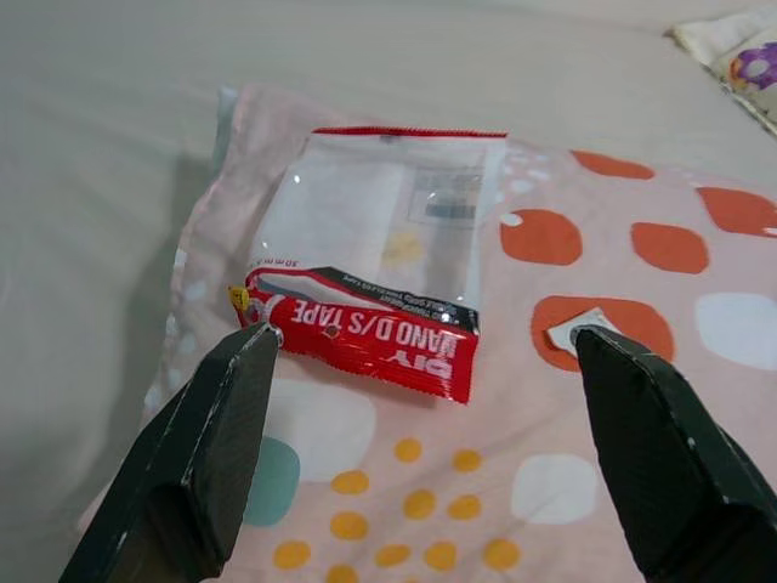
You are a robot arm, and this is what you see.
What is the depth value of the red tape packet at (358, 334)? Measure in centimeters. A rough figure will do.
roughly 23 cm
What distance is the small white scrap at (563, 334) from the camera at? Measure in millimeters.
roughly 260 mm
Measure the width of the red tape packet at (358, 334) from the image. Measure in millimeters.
roughly 44 mm
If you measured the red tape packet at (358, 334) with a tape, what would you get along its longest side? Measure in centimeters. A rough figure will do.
roughly 12 cm
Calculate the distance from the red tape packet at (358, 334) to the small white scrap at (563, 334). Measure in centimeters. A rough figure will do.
roughly 11 cm
